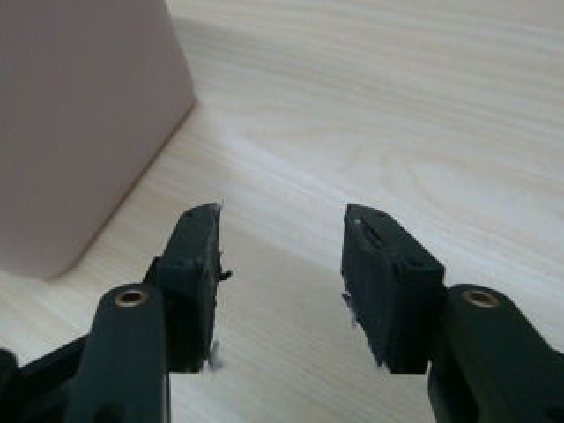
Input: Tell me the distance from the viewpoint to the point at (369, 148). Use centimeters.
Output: 20.7 cm
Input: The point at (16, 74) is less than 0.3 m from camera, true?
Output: Yes
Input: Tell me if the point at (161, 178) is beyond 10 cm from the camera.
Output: Yes
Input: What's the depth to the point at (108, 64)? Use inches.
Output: 6.2 in
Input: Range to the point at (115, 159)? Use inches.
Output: 7.3 in
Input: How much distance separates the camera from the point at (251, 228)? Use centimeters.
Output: 19.1 cm
